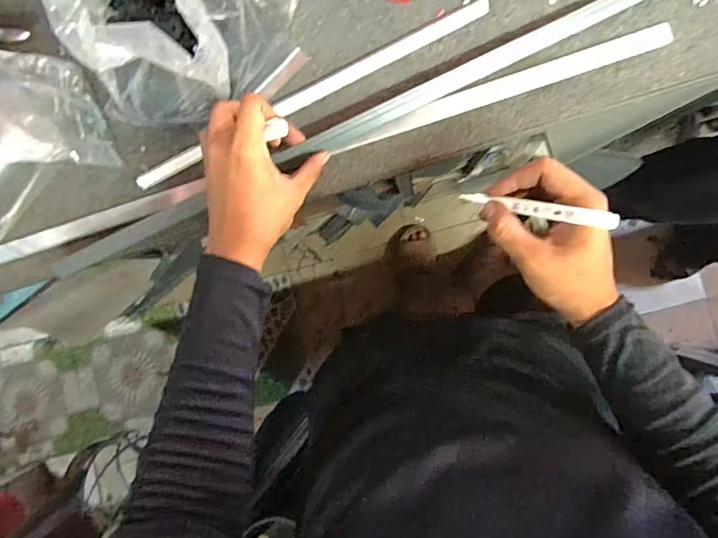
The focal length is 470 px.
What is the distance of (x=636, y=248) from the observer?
5.074 ft

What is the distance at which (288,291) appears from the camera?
1.66m

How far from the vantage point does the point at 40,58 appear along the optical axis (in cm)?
48.7

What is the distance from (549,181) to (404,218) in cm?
122.6

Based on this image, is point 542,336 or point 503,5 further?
point 542,336

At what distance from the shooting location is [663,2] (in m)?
0.45

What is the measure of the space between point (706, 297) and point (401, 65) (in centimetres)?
154.8

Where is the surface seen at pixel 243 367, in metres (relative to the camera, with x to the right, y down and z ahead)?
(-0.106, 0.088, 0.434)

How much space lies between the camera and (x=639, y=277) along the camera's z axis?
157.8 cm

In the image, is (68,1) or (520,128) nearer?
(68,1)

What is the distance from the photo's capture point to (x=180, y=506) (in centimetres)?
38.2

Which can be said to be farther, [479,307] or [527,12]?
[479,307]

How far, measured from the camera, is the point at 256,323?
43.7 cm

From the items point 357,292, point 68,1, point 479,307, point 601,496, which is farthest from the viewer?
point 357,292

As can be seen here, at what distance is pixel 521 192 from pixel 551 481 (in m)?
0.23

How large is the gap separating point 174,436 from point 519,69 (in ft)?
1.55

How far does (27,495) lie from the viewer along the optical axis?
1.75 metres

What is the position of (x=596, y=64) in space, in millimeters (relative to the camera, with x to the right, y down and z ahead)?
(236, -205, 459)

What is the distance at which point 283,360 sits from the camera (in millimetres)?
1670

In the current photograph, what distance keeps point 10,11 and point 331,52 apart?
1.281ft

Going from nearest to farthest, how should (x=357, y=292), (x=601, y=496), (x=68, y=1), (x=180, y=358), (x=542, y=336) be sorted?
(x=601, y=496) → (x=68, y=1) → (x=180, y=358) → (x=542, y=336) → (x=357, y=292)

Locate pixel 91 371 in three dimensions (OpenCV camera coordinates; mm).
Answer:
(-1028, 389, 1829)

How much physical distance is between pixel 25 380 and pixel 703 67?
2.29 m
